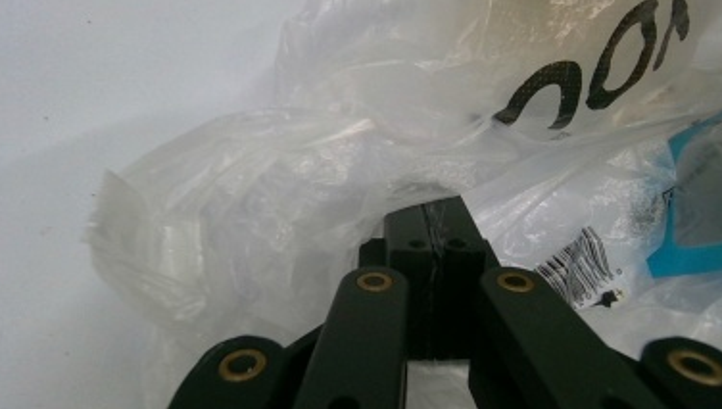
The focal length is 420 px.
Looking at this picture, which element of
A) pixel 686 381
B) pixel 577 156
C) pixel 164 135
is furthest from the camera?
pixel 577 156

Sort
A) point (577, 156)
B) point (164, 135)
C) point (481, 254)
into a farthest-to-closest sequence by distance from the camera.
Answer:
1. point (577, 156)
2. point (164, 135)
3. point (481, 254)

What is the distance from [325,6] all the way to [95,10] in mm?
56

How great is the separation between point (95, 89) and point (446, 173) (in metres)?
0.087

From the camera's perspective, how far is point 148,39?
0.107m

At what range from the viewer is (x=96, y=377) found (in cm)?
8.4

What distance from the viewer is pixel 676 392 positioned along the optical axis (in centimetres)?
5.1

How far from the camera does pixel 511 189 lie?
117 millimetres

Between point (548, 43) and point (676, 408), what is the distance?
0.096 metres

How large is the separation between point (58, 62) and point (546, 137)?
0.128 metres

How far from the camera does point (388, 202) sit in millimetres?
103

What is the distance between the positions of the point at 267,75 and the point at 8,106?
5.6 cm

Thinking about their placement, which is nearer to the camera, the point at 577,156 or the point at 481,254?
the point at 481,254

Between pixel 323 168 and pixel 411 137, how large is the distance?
2.4 cm

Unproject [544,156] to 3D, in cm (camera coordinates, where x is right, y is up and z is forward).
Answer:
(5.4, 1.4, 12.2)

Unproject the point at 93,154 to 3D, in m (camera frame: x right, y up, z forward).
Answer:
(-0.060, 0.011, 0.095)

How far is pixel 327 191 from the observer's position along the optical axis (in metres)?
0.101

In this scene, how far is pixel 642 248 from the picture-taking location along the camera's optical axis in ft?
0.434

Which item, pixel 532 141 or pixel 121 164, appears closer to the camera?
pixel 121 164

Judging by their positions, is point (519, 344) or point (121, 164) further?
point (121, 164)

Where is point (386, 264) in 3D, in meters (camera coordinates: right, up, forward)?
(0.005, -0.012, 0.086)

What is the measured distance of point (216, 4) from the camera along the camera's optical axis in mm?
116

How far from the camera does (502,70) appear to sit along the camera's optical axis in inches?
4.47
